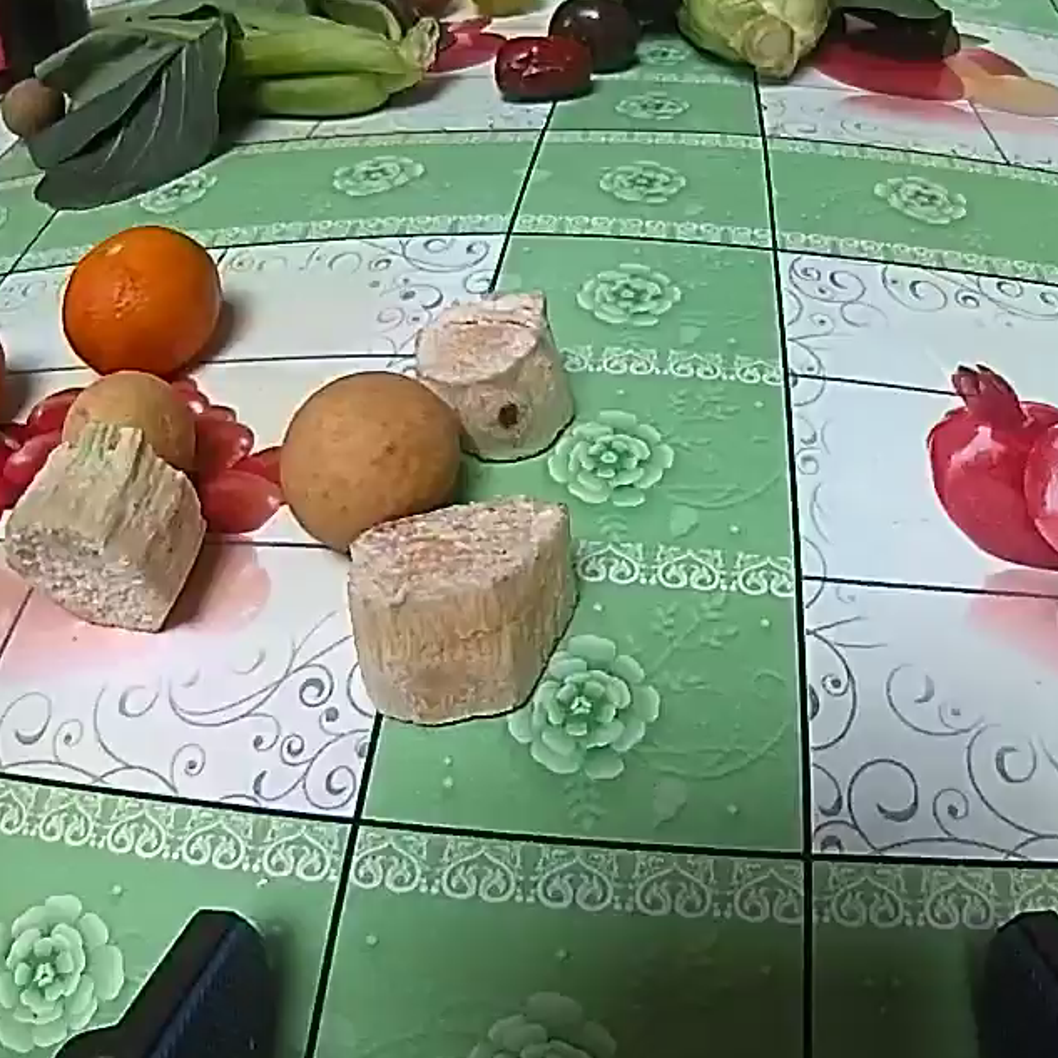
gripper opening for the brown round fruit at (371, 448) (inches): 1.1
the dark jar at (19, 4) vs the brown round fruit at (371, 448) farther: dark jar
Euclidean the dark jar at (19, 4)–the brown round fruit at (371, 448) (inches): 13.5
